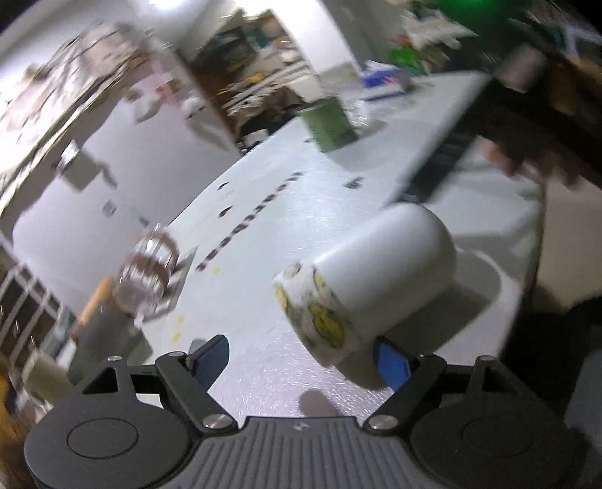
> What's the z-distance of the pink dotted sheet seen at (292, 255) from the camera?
not visible
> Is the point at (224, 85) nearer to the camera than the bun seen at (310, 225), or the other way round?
bun not found
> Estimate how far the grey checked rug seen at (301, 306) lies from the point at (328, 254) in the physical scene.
not in the image
